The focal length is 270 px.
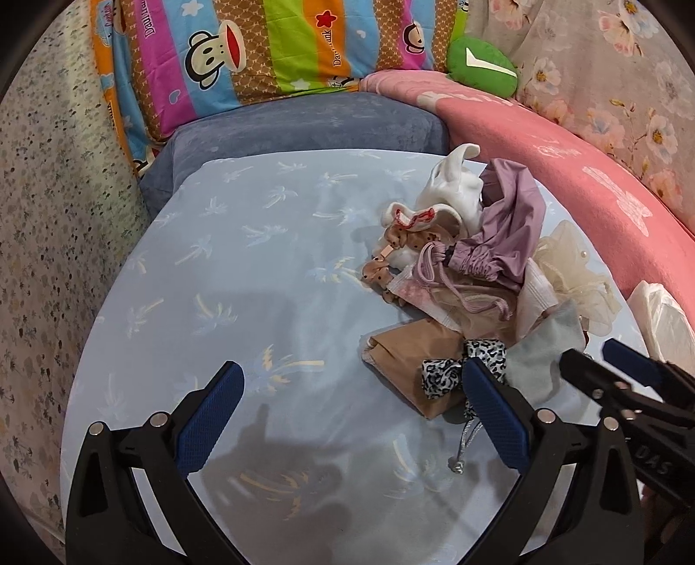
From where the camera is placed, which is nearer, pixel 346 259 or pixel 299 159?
pixel 346 259

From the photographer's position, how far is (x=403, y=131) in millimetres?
602

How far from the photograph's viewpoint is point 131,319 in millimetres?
199

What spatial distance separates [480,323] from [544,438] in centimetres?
11.7

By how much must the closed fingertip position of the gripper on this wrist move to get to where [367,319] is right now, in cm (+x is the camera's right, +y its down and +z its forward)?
(1.1, -0.7, 7.9)

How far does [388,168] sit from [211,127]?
0.500 metres

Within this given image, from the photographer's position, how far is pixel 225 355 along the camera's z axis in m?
0.186

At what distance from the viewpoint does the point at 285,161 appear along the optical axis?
1.271ft

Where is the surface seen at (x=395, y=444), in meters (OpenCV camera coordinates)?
(0.027, 0.104, 0.150)

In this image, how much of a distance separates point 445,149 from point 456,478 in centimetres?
79.0

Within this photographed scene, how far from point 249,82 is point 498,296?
86.0cm

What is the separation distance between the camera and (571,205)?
0.390 metres

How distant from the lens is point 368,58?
0.720m

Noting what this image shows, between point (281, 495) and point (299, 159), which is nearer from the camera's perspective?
point (281, 495)

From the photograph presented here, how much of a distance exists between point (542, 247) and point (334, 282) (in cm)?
17.4

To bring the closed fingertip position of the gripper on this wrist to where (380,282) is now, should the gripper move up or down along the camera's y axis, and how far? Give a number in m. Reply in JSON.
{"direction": "up", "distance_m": 0.036}

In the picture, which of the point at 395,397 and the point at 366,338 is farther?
the point at 366,338

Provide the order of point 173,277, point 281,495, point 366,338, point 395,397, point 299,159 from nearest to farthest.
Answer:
point 281,495 < point 395,397 < point 366,338 < point 173,277 < point 299,159

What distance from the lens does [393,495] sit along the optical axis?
127mm

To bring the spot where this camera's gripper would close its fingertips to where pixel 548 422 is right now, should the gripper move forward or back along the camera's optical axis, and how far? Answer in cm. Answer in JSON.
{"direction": "back", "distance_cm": 7.2}

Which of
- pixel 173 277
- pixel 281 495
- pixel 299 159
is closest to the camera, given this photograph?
pixel 281 495

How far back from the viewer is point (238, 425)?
0.499 feet

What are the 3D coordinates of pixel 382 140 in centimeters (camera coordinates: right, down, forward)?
(7.1, -35.3, 58.8)

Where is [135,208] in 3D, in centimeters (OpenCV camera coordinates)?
(-62.3, -21.5, 55.2)

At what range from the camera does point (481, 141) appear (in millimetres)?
545

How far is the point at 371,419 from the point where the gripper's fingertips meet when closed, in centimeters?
6.4

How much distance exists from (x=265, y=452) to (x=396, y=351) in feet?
0.366
